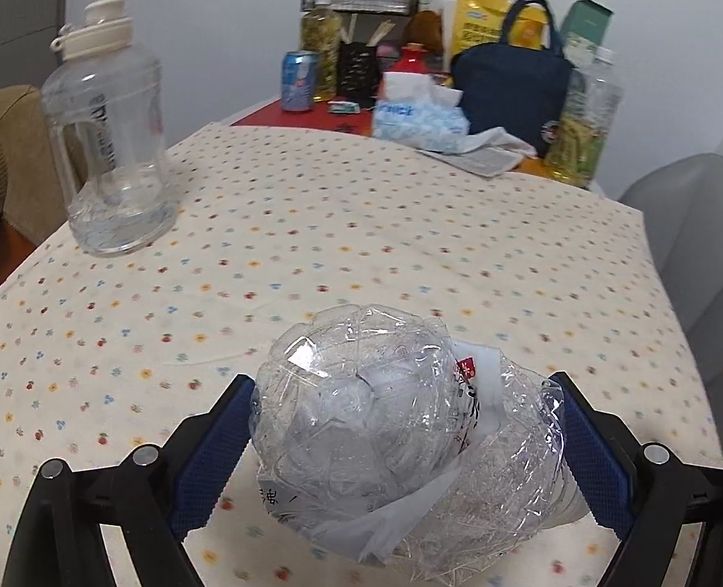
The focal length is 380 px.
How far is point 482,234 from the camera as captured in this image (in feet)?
1.205

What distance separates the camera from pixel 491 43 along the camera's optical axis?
0.500 m

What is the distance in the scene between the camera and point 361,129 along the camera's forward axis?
1.922 feet

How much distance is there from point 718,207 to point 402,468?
0.693 meters

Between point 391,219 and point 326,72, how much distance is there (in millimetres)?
487

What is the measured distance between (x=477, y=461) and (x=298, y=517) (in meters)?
0.051

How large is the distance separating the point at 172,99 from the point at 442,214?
1089mm

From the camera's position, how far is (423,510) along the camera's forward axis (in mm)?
83

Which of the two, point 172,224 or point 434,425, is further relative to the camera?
point 172,224

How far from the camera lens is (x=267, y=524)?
0.524ft

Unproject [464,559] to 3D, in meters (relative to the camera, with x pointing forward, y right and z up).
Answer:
(0.082, 0.026, -0.073)

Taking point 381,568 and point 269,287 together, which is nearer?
point 381,568

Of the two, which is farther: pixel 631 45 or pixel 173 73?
pixel 173 73

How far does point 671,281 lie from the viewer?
1.609 ft

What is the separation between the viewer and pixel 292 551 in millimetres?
150

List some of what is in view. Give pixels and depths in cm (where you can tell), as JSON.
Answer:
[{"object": "large clear water jug", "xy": [108, 140]}, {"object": "navy bag", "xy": [514, 88], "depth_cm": 51.5}, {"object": "crushed clear plastic bottle", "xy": [388, 434]}, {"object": "tissue pack", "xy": [418, 118], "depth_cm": 49.2}, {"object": "dotted tablecloth", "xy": [339, 226], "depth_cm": 35.2}, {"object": "blue can", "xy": [300, 81], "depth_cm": 58.7}]

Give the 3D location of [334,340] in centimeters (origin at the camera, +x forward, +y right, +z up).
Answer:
(11.0, -0.8, -1.4)

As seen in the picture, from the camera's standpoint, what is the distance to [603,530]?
6.01 inches
